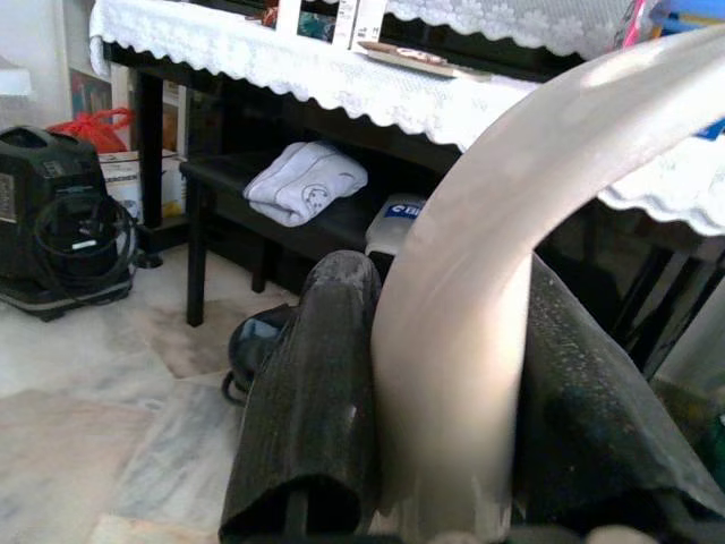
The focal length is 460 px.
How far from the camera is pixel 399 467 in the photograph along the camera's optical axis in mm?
63

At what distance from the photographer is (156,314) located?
1223mm

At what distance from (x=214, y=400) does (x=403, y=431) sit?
1.069 m

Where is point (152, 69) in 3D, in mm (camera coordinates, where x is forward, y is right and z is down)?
(1066, -509, -450)

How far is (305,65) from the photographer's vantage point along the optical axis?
2.954ft

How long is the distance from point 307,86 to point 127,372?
74.7 centimetres

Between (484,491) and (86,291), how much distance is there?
1.263 metres

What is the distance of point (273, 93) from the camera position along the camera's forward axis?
0.944m

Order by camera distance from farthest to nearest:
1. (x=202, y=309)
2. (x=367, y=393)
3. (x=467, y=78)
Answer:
1. (x=202, y=309)
2. (x=467, y=78)
3. (x=367, y=393)

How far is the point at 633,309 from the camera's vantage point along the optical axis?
95.8 cm

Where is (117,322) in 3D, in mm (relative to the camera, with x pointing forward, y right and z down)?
(1154, -643, 157)

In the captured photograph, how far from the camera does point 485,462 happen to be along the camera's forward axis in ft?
0.199

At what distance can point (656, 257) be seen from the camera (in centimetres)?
92.3

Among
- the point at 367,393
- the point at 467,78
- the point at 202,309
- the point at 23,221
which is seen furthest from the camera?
the point at 202,309

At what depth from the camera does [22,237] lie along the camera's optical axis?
100.8cm

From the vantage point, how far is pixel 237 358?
31.29 inches

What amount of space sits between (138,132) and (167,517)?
981mm

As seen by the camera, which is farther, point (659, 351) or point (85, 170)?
point (85, 170)

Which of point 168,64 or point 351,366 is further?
point 168,64

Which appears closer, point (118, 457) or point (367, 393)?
point (367, 393)

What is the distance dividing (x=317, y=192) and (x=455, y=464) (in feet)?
2.838

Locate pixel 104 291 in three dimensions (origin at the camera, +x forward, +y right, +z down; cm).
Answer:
(115.1, -67.3, 7.8)

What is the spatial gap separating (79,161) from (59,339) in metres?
0.421
